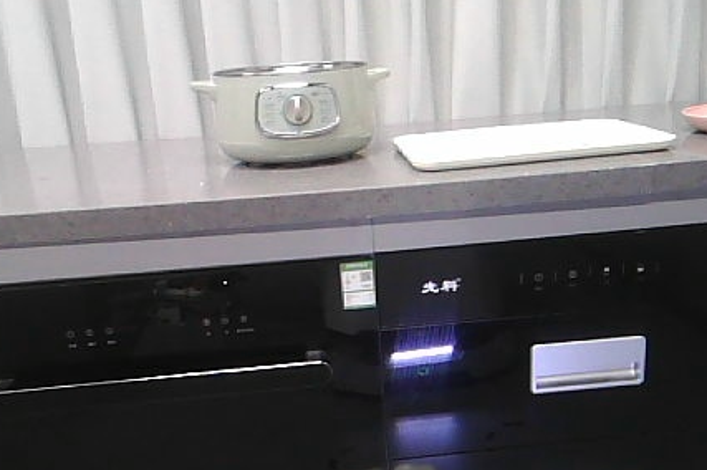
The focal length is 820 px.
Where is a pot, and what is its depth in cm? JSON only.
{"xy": [290, 111], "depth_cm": 115.1}
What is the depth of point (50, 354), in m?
1.07
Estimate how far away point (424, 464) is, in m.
1.15
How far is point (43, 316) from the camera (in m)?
1.06
